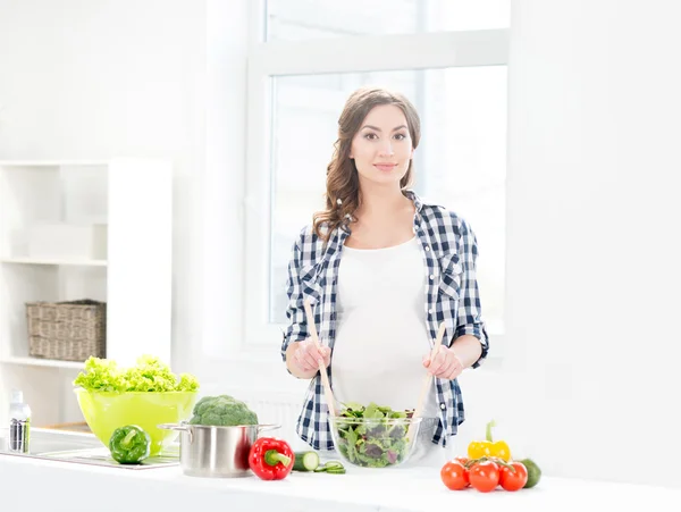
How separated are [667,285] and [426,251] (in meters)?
1.41

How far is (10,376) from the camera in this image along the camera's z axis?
16.4 ft

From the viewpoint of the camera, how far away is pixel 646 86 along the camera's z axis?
4.07m

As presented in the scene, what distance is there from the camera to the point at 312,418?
3027mm

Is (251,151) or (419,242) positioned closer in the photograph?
(419,242)

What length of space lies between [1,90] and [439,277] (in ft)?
10.4

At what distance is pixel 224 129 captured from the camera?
4984 millimetres

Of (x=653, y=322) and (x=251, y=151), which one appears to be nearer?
(x=653, y=322)

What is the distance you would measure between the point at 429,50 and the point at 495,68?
28 cm

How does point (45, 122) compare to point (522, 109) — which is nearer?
point (522, 109)

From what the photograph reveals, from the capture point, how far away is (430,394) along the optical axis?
9.74 feet

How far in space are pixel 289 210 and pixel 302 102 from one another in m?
0.47

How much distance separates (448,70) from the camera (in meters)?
4.71

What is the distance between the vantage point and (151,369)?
275cm

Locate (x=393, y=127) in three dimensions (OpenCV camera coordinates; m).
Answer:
(0.14, -0.33, 3.05)

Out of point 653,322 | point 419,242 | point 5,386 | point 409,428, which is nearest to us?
point 409,428

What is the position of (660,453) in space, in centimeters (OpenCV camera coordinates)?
(110, 68, 404)

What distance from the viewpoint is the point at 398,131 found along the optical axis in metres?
3.06

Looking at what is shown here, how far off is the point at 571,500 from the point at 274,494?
21.8 inches

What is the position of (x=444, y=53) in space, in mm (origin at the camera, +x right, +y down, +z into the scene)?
(416, -809, 4688)

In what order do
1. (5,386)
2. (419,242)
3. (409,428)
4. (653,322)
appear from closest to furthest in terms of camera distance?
1. (409,428)
2. (419,242)
3. (653,322)
4. (5,386)

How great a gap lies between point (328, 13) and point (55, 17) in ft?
4.18

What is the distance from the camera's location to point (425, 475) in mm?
2455
